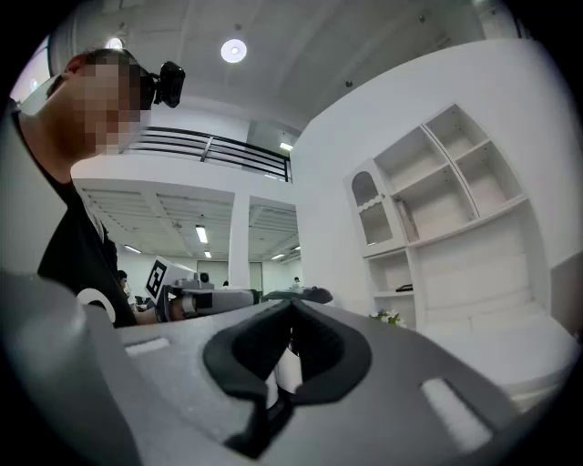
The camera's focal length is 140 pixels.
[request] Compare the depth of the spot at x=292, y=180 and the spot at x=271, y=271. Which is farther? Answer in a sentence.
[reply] Between the spot at x=271, y=271 and the spot at x=292, y=180, the one that lies farther from the camera is the spot at x=271, y=271.
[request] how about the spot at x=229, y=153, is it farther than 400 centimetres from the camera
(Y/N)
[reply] N
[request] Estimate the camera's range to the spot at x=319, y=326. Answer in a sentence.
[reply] The photo places the spot at x=319, y=326 at a depth of 7 centimetres.
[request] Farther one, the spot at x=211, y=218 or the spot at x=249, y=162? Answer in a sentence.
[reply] Comparing how far the spot at x=211, y=218 and the spot at x=249, y=162 are from the camera, the farther is the spot at x=211, y=218.
